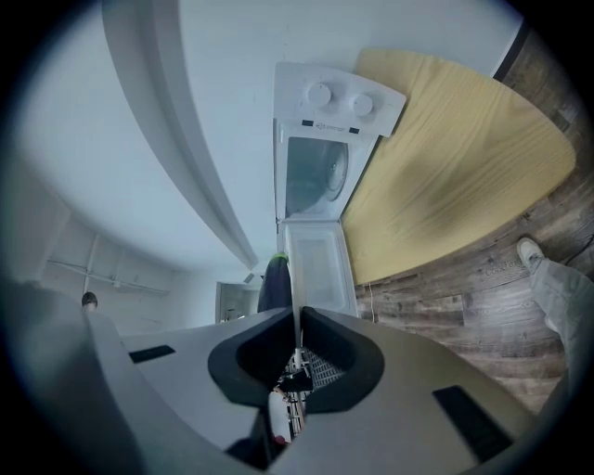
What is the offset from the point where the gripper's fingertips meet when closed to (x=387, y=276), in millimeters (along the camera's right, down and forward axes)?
(220, 41, 197)

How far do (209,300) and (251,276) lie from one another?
0.918 m

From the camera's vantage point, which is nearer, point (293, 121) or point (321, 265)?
point (293, 121)

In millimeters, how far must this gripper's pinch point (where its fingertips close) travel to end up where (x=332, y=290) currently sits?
373

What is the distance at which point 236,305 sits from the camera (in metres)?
4.077

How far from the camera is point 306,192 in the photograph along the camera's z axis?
60.5 cm

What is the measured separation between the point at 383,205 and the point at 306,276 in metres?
0.305

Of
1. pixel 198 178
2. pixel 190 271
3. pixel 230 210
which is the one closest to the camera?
pixel 198 178

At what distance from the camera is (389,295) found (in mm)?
1133

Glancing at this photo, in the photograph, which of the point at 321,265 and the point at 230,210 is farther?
the point at 230,210

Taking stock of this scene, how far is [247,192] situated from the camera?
87.4 cm

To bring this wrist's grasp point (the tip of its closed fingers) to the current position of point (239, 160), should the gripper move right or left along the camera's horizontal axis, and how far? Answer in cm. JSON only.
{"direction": "left", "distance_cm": 30.7}

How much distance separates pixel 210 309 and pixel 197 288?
0.465 m

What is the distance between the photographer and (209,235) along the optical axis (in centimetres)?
103.4

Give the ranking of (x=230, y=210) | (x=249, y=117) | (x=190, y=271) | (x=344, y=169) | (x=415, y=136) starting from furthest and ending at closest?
(x=190, y=271) → (x=230, y=210) → (x=249, y=117) → (x=344, y=169) → (x=415, y=136)

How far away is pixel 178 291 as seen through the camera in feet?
6.923

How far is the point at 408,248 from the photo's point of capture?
0.787ft

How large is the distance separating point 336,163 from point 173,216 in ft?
3.392

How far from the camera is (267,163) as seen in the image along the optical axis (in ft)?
2.259

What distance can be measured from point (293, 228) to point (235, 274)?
237.9 centimetres

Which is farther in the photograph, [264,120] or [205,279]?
[205,279]

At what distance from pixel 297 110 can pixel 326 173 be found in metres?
0.371

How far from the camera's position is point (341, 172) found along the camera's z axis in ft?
1.363

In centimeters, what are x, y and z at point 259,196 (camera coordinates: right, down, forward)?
(-27.9, -28.3, 92.1)

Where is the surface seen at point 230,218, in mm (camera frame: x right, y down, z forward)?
(-603, -165, 1139)

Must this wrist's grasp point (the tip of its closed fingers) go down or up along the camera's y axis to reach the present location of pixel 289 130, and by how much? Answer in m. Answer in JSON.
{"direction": "up", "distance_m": 0.275}

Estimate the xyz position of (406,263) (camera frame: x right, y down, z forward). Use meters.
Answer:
(0.218, 0.052, 0.244)
